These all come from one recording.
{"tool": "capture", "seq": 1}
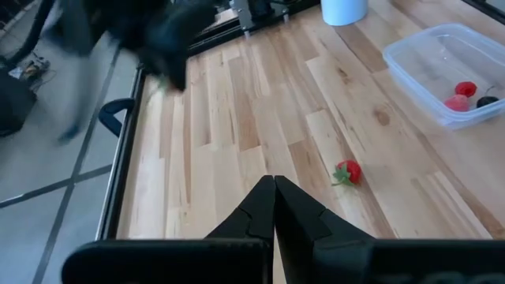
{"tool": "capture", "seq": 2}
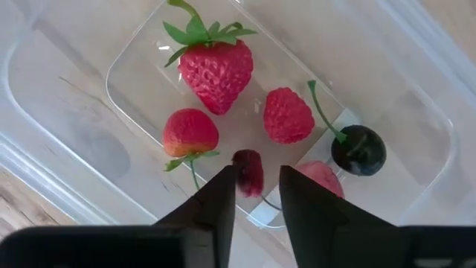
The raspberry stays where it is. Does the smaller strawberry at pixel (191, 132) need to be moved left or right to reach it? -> Right.
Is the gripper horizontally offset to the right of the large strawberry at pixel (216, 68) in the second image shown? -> Yes.
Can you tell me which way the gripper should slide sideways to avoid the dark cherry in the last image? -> Left.
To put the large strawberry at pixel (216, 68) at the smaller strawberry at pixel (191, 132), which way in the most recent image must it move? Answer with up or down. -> Down.
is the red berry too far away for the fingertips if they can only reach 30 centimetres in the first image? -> Yes.
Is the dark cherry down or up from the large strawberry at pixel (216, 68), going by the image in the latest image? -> Down.
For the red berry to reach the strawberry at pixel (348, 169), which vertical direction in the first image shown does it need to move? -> Down.
